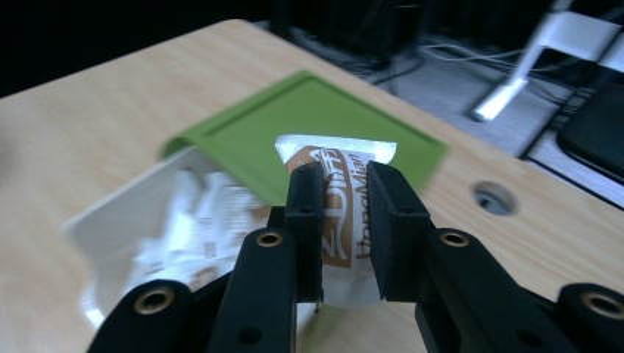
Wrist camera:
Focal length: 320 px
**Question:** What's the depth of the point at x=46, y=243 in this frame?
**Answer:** About 289mm

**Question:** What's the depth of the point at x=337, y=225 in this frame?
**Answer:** About 95mm

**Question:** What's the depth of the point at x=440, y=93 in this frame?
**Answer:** About 1617mm

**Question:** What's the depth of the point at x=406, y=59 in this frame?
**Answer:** About 1818mm

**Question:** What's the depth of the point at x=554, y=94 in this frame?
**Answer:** About 1669mm

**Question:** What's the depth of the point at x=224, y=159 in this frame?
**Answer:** About 199mm

